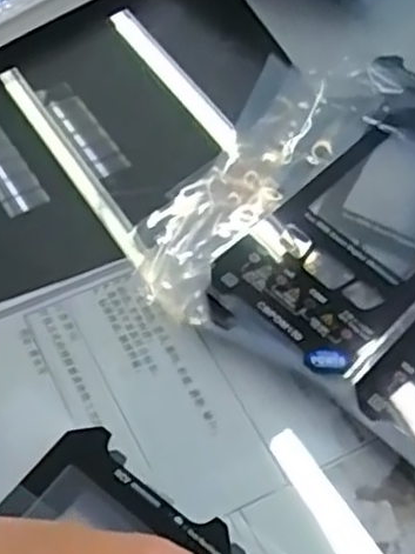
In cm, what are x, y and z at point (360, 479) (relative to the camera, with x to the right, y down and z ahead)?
(5.8, 7.8, 29.5)

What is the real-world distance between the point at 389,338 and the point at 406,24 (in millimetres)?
211

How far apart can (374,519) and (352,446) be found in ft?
0.094

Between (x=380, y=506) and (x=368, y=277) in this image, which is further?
(x=368, y=277)

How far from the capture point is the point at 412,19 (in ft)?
1.440

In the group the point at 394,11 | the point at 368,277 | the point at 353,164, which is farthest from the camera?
the point at 394,11

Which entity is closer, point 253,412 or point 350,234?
point 253,412

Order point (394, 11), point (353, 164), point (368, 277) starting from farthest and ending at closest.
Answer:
point (394, 11), point (353, 164), point (368, 277)

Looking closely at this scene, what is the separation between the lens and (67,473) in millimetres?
247

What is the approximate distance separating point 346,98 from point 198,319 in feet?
0.486

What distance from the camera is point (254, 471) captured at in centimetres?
29.0

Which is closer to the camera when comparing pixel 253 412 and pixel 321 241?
pixel 253 412

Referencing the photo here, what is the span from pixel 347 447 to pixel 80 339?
0.379ft

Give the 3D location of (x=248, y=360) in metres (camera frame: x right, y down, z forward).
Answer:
(0.016, 0.034, 0.309)

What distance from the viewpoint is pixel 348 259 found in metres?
0.330

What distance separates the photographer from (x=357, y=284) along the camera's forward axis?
32.4 cm

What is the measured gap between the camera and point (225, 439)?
297 millimetres

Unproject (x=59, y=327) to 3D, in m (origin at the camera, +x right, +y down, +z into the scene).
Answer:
(-0.062, 0.021, 0.311)

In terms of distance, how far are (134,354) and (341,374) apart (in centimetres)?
8.3

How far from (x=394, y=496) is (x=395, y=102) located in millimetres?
194

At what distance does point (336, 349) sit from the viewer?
0.998 ft

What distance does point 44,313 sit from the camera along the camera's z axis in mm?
313

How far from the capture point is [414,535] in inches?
11.27
